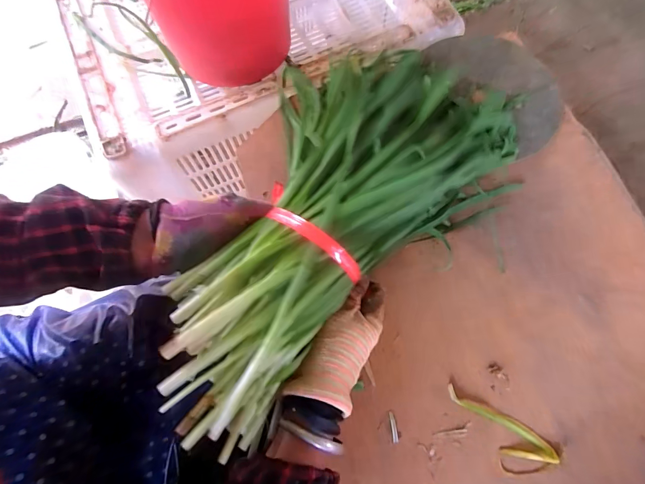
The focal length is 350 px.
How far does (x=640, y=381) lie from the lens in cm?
36.5

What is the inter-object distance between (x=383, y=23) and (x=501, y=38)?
0.18m

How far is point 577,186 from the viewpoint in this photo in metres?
0.43

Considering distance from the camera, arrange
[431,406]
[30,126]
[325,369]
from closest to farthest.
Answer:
[325,369]
[431,406]
[30,126]

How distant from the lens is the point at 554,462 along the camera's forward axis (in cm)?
33.9

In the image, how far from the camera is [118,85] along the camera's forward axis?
51.5cm

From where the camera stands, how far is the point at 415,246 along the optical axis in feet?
1.32

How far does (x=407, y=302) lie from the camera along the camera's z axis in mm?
390

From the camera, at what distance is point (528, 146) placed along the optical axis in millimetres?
450

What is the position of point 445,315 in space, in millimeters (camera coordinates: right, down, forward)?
(137, 81, 387)

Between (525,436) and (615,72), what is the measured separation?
105.7 cm

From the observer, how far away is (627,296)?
1.280 ft

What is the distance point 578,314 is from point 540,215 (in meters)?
0.12

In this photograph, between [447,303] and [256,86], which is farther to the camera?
[256,86]

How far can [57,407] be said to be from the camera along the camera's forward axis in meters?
0.32

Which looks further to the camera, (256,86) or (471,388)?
(256,86)

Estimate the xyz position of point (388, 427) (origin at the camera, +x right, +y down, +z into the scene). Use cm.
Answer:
(6.7, 18.9, 35.5)

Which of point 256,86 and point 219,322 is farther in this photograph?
point 256,86

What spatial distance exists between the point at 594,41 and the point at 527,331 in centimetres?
103.3

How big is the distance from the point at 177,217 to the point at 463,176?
27.9 cm

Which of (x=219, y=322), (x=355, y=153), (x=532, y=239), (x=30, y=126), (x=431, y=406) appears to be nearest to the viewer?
(x=219, y=322)

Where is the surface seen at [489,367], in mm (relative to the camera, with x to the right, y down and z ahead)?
(178, 133, 370)

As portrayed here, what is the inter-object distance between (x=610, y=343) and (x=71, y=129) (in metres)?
1.15
